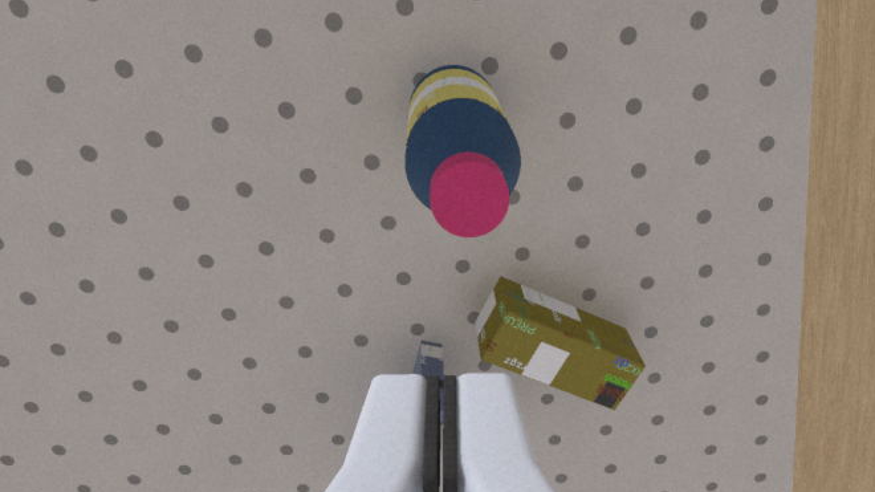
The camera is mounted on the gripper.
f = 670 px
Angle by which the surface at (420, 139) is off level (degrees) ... 68 degrees
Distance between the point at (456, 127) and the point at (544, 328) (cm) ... 17cm
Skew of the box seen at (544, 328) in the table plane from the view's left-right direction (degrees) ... 25 degrees
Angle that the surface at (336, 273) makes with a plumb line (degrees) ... 90 degrees
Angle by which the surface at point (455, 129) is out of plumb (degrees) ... 22 degrees
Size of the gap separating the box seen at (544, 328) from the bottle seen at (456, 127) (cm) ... 9cm
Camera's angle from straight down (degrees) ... 23 degrees
